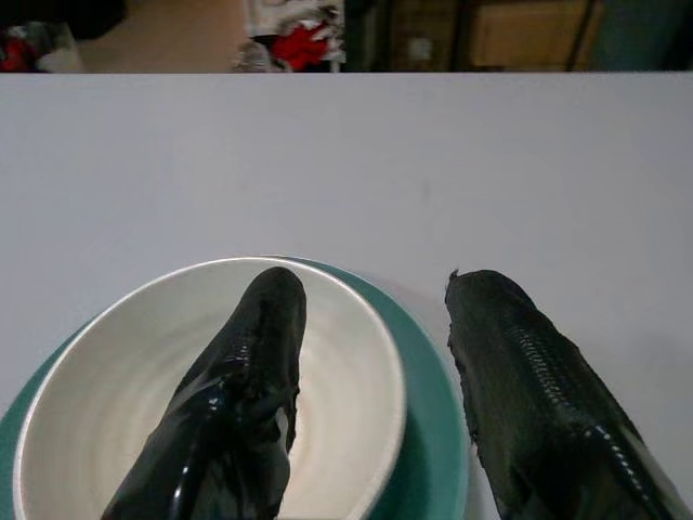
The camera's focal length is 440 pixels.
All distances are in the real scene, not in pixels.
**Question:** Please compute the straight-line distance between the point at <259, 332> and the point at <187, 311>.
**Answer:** 14.9 centimeters

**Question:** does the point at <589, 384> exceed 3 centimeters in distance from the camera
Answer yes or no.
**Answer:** yes

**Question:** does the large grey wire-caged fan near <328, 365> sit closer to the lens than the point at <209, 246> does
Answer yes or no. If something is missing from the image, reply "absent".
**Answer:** absent

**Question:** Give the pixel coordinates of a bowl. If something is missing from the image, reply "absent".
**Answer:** <130, 412>

